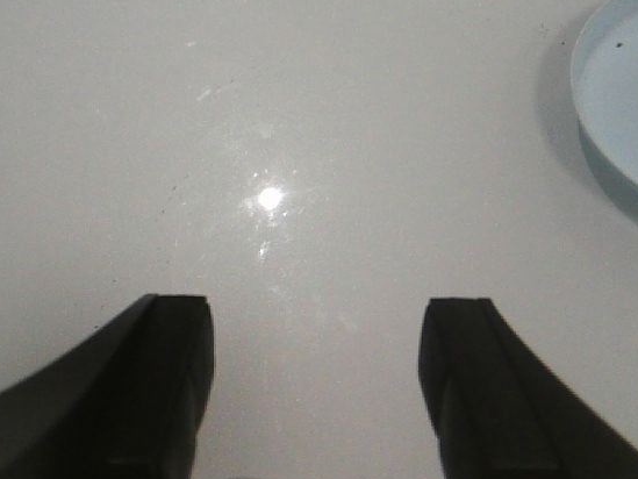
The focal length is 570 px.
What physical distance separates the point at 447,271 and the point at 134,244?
198 mm

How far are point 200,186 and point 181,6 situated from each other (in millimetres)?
167

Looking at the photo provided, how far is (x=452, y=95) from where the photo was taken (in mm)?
378

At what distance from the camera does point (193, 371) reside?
0.324ft

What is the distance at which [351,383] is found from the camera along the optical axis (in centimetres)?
31.7

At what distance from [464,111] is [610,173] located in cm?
9.5

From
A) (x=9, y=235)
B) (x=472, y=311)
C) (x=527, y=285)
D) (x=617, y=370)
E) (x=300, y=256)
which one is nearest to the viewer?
(x=472, y=311)

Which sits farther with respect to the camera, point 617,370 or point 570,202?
point 570,202

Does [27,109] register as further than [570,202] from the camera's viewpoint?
Yes

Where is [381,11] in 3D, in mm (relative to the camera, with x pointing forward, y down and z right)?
(415, -169, 47)

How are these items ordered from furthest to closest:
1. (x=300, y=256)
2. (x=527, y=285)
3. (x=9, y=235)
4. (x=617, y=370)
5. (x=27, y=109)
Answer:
(x=27, y=109) → (x=9, y=235) → (x=300, y=256) → (x=527, y=285) → (x=617, y=370)

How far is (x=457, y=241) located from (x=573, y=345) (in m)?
0.082

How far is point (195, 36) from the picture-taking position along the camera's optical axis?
431mm

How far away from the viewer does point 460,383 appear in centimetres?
9.0

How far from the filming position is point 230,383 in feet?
1.068

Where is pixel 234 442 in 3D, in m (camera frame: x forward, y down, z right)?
(0.313, 0.108, -0.045)

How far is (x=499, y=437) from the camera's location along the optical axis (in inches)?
3.12

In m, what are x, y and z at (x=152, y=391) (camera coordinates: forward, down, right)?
(0.089, 0.023, -0.025)

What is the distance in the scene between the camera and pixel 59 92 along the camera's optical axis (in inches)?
16.84

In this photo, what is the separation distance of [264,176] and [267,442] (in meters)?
0.163

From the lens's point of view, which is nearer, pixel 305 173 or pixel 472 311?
pixel 472 311

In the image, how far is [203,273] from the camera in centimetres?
35.4

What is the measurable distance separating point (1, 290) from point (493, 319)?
35.3 cm
